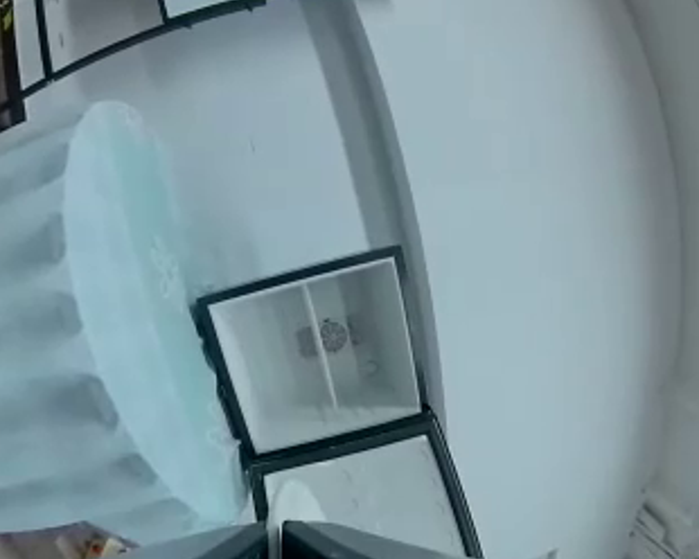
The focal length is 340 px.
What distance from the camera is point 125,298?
0.39 meters

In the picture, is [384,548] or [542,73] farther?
[542,73]

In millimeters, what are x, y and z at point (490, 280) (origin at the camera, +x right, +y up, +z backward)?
(539, 6, -1306)

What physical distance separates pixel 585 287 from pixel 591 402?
56.9cm

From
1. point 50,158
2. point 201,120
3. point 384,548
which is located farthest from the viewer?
point 201,120

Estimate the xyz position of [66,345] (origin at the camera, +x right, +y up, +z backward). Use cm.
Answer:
(-28.3, -5.7, -26.6)

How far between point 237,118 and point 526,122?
1108 millimetres

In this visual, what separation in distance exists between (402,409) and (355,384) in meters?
0.20

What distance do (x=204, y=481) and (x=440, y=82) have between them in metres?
1.44

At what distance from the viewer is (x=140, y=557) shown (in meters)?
0.06

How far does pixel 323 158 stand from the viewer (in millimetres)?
1265

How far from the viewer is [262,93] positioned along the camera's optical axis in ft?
3.98

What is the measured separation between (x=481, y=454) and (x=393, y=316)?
3.264ft

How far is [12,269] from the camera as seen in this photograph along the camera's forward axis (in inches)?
10.38

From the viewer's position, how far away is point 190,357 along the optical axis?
0.57m

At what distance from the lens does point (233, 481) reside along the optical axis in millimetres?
576

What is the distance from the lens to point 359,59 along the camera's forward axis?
127.6cm

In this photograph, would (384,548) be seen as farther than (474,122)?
No

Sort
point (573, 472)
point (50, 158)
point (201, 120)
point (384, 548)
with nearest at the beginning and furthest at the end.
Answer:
point (384, 548)
point (50, 158)
point (201, 120)
point (573, 472)

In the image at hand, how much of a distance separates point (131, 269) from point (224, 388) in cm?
34.7

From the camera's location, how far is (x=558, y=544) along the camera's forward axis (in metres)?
1.52

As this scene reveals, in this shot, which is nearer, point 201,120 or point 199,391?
point 199,391

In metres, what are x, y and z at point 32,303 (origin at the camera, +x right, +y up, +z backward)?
(-0.324, -0.010, -0.262)
